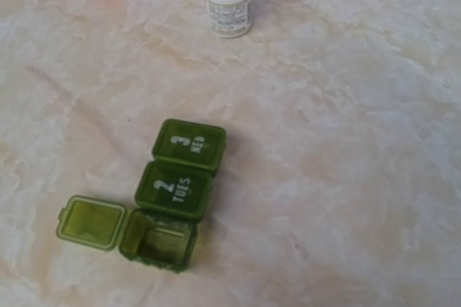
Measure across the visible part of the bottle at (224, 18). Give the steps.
Physical span ~ 3.1 cm
Edge pixels: (209, 18), (250, 18)
Apparent span = 250 - 209 = 41 px
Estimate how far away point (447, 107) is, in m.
0.268
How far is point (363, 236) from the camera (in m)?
0.238
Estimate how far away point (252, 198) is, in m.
0.254
